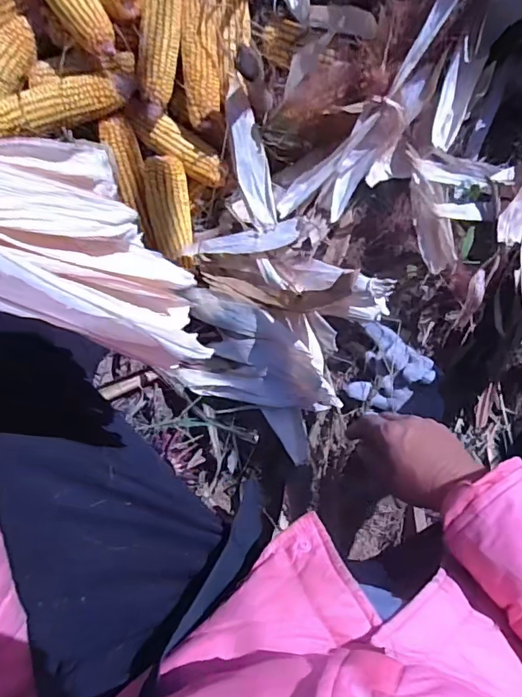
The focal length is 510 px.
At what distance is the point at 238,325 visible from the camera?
76.7 cm

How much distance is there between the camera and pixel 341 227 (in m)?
0.709

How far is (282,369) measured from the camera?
0.741 metres

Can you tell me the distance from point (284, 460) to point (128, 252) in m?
0.496

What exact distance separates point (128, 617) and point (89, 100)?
0.595m

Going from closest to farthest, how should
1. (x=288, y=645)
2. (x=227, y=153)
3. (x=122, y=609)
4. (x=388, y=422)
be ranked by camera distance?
(x=288, y=645) → (x=122, y=609) → (x=388, y=422) → (x=227, y=153)

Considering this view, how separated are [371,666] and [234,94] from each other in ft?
2.211

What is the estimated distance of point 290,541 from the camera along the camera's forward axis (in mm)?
369

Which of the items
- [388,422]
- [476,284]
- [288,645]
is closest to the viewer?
[288,645]

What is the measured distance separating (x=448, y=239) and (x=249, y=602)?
0.473m

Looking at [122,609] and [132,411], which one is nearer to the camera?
[122,609]

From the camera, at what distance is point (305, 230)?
2.319 feet

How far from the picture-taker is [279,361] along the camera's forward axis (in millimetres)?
741

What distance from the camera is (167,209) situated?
72.0 cm

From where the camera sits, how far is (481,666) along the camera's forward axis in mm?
307

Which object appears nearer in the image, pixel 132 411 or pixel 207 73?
pixel 207 73

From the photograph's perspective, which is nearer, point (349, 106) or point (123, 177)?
point (349, 106)

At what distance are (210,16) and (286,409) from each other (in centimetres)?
51.4

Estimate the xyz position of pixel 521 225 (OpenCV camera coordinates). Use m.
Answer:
(0.339, -0.159, 0.647)

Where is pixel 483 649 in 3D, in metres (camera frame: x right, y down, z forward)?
(0.149, 0.201, 0.315)

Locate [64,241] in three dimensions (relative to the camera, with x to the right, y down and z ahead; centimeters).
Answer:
(-8.8, -4.8, 25.0)

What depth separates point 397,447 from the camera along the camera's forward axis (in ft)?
1.337
